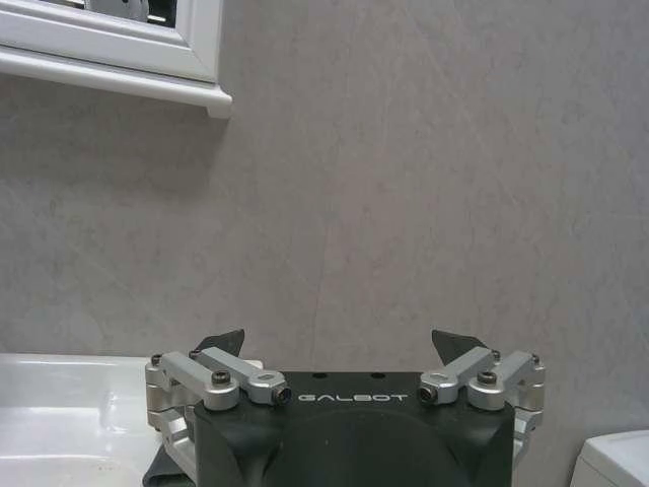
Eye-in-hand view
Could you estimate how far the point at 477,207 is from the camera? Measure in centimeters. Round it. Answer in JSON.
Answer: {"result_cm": 66}
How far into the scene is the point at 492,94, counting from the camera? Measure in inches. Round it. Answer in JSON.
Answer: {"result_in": 25}
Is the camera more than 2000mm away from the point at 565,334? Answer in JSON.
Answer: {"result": false}
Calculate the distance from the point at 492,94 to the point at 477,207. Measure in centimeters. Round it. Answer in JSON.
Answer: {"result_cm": 18}
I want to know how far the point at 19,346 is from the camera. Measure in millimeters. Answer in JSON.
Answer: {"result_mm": 551}
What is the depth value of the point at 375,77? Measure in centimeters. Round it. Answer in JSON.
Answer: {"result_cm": 59}
